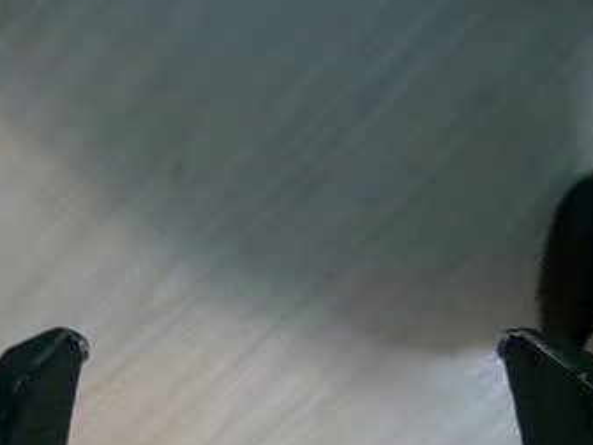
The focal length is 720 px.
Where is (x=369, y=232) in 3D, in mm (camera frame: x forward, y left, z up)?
(532, -53, -7)

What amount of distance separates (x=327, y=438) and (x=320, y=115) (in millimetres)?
244

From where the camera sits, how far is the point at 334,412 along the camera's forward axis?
54.6 centimetres

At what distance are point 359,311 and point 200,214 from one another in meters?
0.139

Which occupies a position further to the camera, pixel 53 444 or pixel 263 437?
pixel 263 437

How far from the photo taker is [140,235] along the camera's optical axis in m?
0.538

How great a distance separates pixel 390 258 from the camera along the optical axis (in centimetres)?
53.3

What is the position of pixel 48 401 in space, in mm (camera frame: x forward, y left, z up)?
(92, 33, -24)

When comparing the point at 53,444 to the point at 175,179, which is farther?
the point at 175,179

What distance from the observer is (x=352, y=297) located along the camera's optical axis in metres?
0.537

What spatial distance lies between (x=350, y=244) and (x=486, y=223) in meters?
0.098

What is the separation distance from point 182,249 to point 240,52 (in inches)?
5.99

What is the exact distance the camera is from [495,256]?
531 mm

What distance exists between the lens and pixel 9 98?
0.533 meters

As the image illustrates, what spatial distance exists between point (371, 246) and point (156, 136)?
0.179m

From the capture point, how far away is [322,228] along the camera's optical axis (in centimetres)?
53.2

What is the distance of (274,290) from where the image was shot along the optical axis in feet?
1.765

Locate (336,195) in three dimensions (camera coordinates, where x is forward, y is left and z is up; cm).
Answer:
(52.9, -2.8, 2.0)

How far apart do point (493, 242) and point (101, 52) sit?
32.0cm

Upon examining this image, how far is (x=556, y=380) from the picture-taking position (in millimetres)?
98

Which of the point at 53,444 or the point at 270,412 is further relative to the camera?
the point at 270,412
